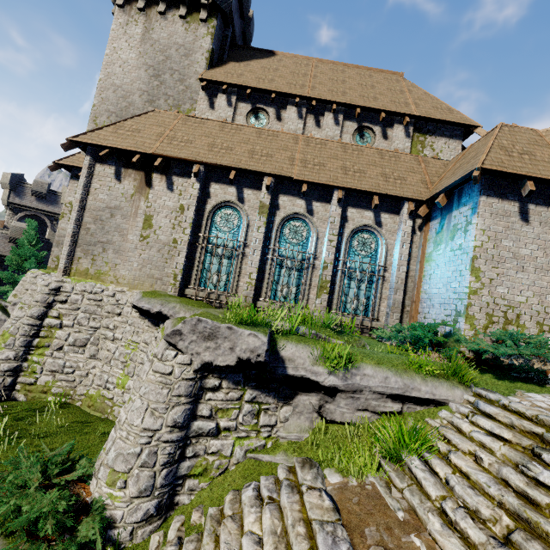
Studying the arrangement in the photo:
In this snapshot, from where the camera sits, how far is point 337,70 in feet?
59.3

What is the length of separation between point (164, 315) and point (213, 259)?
3.28m

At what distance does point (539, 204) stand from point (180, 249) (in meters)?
12.7

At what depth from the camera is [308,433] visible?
21.9 ft

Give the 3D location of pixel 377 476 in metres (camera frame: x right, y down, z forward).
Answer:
(1.98, 3.88, 5.29)

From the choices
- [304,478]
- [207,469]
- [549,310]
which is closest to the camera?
[304,478]

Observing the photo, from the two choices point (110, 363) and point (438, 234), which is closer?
point (110, 363)

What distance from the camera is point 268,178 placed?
1144 cm

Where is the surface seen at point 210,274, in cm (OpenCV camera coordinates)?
(-267, -2, 1131)

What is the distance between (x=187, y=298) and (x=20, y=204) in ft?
109

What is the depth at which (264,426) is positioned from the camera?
664 cm

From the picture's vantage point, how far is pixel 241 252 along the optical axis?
11.5 m

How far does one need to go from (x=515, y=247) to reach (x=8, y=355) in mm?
17711

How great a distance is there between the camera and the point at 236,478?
5.95m

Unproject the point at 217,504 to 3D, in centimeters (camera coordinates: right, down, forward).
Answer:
(-115, 461, 553)

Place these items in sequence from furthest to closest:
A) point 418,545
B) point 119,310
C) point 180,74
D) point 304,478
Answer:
1. point 180,74
2. point 119,310
3. point 304,478
4. point 418,545

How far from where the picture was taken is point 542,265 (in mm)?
8742

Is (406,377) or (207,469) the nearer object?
(207,469)

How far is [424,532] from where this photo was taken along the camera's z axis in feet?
13.4

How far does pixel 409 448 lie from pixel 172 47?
21.0m

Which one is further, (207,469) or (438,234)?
(438,234)

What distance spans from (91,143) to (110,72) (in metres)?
7.37

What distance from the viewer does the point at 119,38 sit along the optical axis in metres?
15.6
